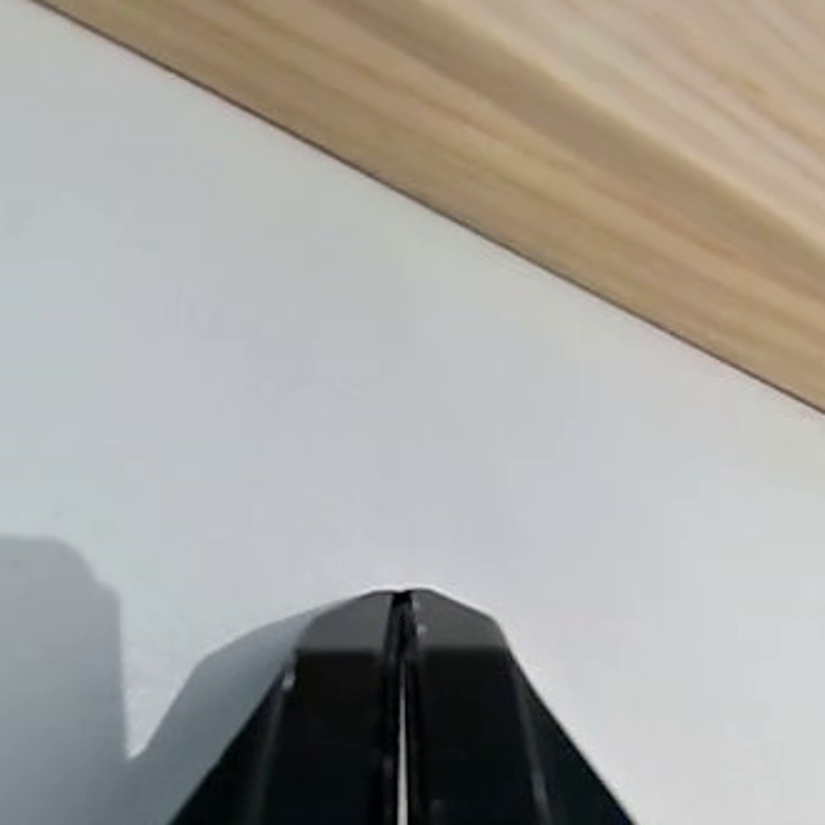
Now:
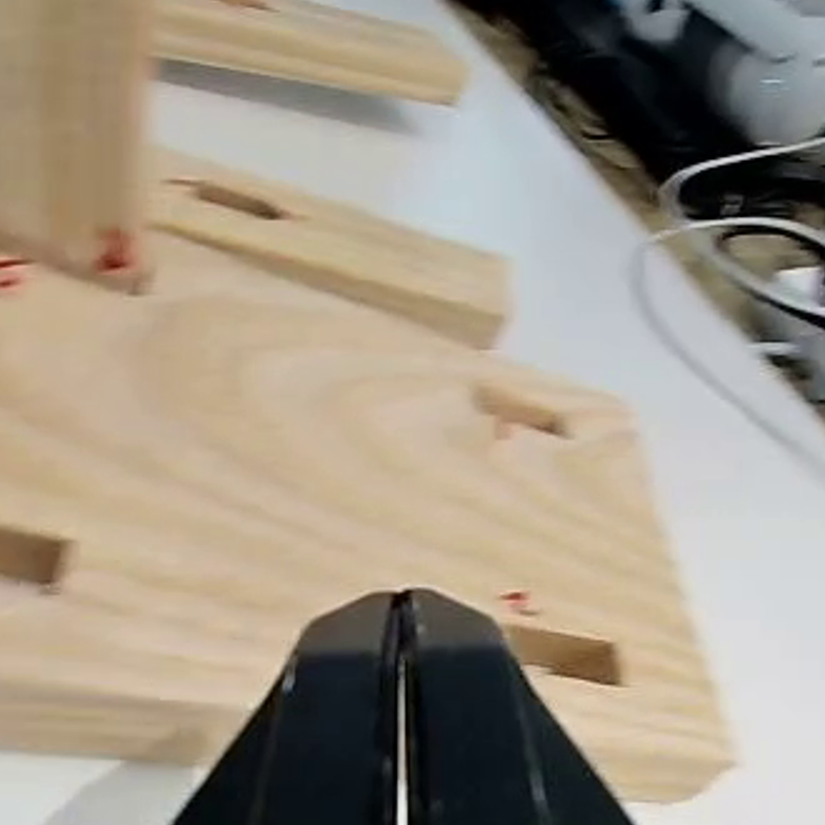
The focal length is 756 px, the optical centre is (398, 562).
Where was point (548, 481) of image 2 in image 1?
out of view
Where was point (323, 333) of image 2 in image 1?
out of view
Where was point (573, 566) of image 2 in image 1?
out of view
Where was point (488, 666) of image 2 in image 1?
on the gripper
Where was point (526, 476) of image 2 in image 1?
out of view
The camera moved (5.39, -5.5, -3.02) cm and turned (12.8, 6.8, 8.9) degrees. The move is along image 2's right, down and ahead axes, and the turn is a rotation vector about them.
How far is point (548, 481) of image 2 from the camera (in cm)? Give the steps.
Same point in image 1: out of view, so can't triangulate
Depth ≈ 22.9 cm
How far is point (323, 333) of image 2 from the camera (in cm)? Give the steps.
Same point in image 1: out of view, so can't triangulate
Depth ≈ 22.0 cm
